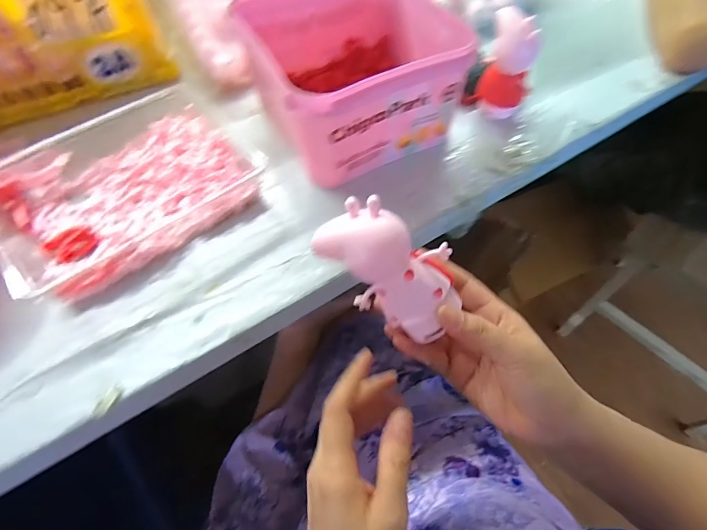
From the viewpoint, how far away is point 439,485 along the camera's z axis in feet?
1.23

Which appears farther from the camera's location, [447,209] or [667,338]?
[667,338]

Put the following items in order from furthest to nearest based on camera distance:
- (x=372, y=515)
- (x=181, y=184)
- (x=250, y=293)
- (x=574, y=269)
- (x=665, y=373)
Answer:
(x=665, y=373), (x=574, y=269), (x=181, y=184), (x=250, y=293), (x=372, y=515)

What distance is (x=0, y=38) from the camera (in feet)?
1.47

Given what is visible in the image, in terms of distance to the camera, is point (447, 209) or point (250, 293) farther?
point (447, 209)

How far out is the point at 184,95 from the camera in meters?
0.46

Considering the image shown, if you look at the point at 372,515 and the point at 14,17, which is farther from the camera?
the point at 14,17

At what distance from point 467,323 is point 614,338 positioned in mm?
1034

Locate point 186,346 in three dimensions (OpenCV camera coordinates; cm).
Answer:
(-13.6, 6.7, 33.2)

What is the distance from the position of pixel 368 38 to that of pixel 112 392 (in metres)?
0.47

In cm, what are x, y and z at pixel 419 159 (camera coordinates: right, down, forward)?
(7.4, -11.6, 44.6)

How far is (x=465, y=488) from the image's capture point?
36.4 centimetres

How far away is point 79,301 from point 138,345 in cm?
7.2

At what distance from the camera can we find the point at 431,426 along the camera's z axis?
1.504 feet

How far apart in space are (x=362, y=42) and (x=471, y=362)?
1.381ft

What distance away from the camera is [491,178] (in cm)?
42.6

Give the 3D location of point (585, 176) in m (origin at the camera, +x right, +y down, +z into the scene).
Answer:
(0.487, -0.183, 0.827)

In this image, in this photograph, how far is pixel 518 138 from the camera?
463 millimetres

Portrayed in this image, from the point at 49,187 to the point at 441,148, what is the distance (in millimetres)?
414

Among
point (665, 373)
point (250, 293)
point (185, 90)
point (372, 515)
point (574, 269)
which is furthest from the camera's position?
point (665, 373)

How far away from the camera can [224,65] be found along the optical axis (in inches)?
19.85

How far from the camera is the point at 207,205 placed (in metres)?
0.40

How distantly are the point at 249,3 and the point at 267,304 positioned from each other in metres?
0.30
